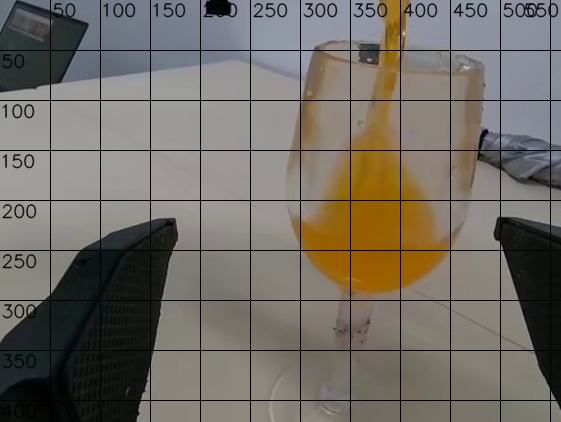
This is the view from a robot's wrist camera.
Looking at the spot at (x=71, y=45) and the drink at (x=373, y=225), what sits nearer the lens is the drink at (x=373, y=225).
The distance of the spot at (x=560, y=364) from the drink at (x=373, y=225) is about 8.9 cm.
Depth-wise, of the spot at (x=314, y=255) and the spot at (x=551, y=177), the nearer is the spot at (x=314, y=255).
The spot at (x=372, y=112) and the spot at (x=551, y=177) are 44.2 cm apart.
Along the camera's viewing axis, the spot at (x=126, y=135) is 54.6 cm out.
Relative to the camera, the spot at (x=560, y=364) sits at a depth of 8.0 cm.
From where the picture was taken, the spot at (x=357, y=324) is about 21.5 cm away.
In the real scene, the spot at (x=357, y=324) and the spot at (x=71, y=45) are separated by 93.8 cm, point to point.
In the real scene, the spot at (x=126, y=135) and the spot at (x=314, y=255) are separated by 42.0 cm, point to point.
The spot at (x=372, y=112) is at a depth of 15.0 cm.
